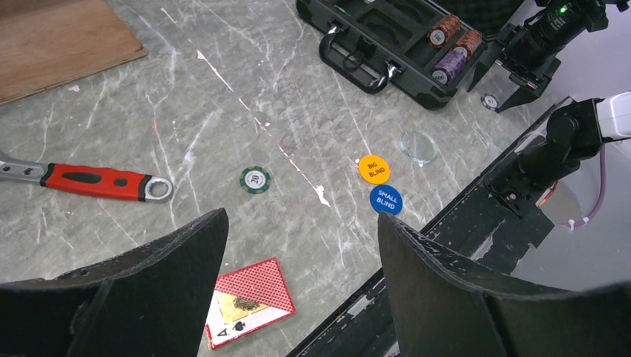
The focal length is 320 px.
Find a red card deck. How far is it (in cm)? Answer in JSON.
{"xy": [249, 301], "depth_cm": 33.3}
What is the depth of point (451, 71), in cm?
53.0
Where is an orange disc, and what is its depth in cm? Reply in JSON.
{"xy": [373, 169], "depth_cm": 47.4}
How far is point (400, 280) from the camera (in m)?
0.109
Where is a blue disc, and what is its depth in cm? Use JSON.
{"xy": [385, 199], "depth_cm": 45.5}
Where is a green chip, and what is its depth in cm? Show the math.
Location: (255, 179)
Edges: (239, 179), (271, 179)
Span in pixels = 271 - 239 = 32 px
Physical span ≈ 4.1 cm
Distance from the camera = focal length · physical span / span in pixels = 320 · 4.1 / 32 = 41.0 cm
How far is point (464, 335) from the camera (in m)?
0.064
